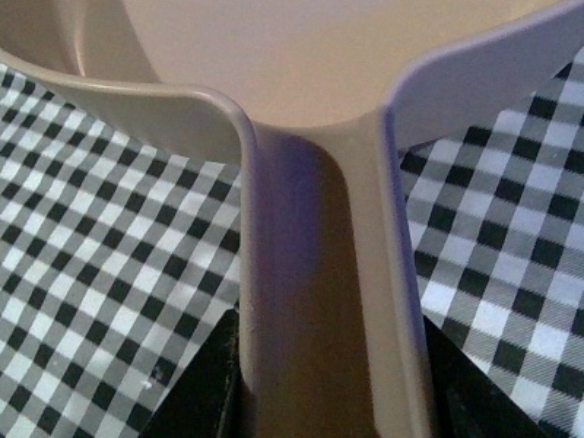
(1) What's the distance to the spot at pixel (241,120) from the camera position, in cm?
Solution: 10.1cm
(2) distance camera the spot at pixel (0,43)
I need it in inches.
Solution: 5.7in
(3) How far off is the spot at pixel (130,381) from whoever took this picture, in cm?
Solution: 25.2cm
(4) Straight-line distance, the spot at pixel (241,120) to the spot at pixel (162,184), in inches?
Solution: 8.0in
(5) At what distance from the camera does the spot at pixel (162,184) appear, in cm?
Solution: 29.6cm
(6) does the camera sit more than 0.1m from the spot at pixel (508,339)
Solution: yep
